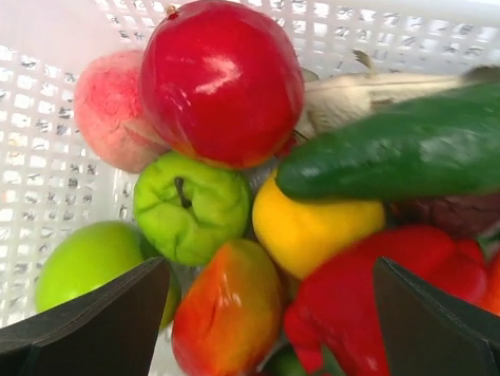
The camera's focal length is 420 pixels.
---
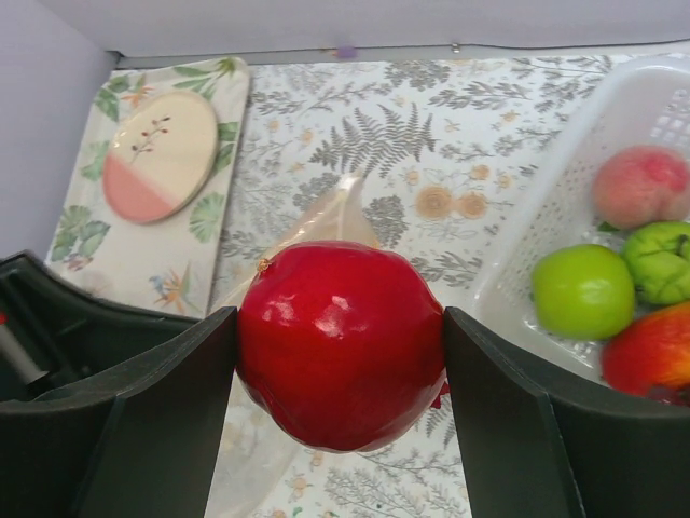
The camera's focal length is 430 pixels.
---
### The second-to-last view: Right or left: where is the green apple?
Left.

